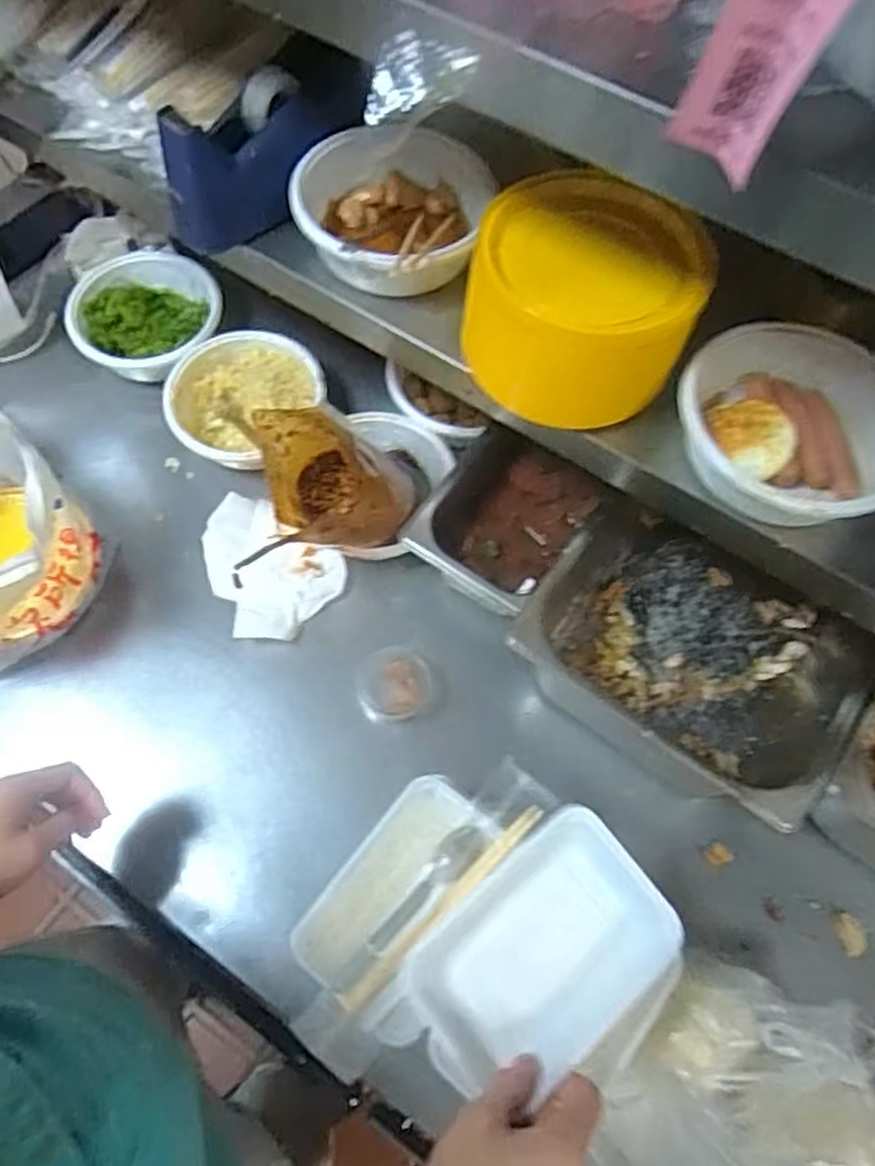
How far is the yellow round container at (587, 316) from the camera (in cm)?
57.0
